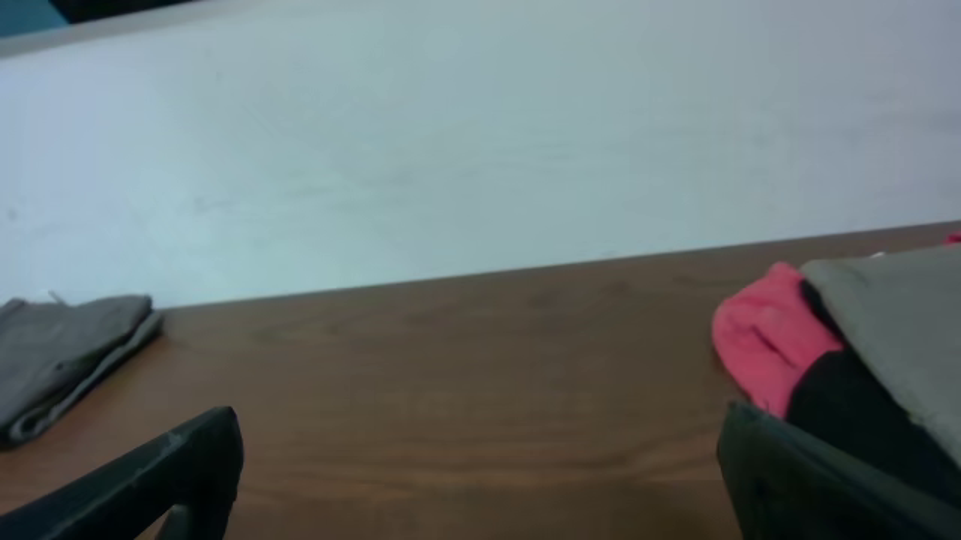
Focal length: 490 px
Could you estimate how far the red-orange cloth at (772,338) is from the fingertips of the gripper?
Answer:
Something like 40.7 cm.
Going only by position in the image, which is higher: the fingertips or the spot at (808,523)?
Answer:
In the image, the fingertips appear higher than the spot at (808,523).
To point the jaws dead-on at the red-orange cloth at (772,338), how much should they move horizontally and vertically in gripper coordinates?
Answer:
It's 25.1 cm right and 15.5 cm down.
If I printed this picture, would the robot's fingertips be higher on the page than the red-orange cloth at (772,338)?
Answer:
No.
